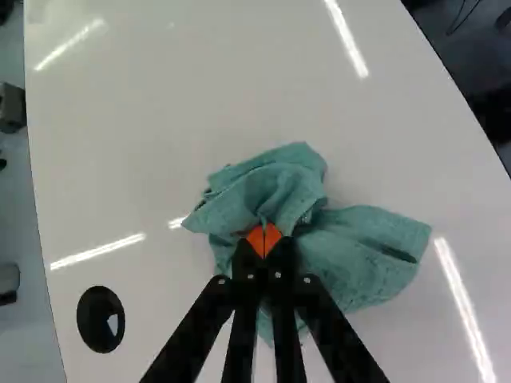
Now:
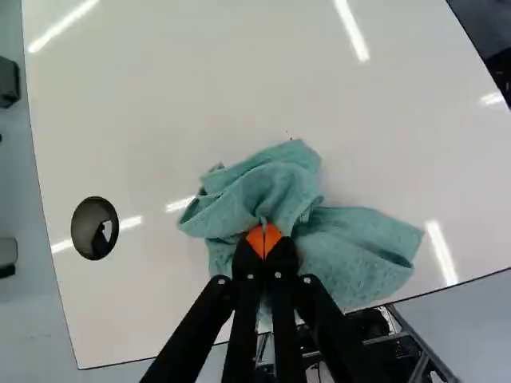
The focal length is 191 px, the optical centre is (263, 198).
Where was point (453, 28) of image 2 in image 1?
[475, 135]
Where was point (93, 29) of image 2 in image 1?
[98, 110]
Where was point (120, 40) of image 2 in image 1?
[127, 125]
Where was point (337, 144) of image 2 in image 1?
hidden
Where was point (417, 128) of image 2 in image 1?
[439, 246]
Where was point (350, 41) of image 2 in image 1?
[364, 146]
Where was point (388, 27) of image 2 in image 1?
[404, 133]
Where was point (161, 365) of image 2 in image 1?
on the gripper
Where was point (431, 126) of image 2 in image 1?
[453, 246]
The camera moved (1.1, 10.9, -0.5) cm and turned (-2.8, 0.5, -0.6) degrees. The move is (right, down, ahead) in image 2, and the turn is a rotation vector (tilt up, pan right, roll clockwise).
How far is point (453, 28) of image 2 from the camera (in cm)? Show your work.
Same point in image 1: (475, 135)
Lens distortion: too large to triangulate
Depth by eye ≈ 18.8 cm
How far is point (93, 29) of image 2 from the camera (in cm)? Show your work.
Same point in image 1: (98, 110)
Lens distortion: too large to triangulate
Depth by eye ≈ 27.7 cm
